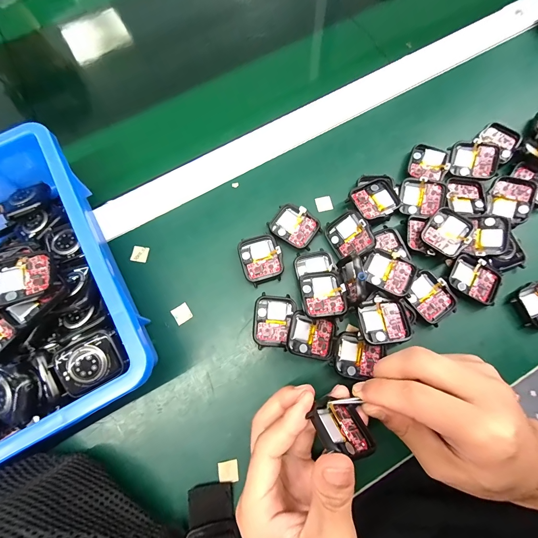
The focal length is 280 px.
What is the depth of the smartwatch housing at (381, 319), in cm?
24.4
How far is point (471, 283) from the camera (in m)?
0.254
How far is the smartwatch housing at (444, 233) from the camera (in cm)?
26.0
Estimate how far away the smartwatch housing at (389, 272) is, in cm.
25.1
